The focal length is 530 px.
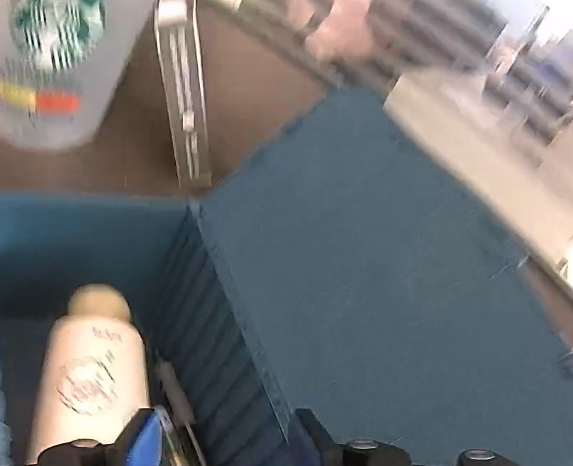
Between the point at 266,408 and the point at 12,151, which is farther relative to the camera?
the point at 12,151

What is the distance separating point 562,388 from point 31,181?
0.37 m

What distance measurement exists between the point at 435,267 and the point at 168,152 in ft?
1.12

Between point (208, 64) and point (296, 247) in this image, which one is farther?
point (208, 64)

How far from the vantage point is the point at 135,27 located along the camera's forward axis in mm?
369

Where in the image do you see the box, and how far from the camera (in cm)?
(84, 222), 24.3 cm

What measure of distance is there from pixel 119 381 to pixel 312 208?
109 mm

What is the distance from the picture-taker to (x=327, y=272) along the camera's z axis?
21.2cm

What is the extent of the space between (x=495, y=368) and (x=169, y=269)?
0.18 meters

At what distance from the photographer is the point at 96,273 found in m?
0.27

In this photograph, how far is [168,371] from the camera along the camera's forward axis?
26.3cm

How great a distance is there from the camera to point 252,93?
1.492 feet

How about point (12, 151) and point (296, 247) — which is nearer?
point (296, 247)

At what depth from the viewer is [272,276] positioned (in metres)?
0.23

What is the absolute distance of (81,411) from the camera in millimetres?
184

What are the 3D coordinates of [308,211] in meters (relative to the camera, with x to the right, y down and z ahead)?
(0.010, -0.009, 0.228)

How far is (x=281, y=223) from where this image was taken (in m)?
0.23

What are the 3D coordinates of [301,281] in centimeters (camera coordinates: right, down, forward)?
(0.6, 2.0, 21.7)
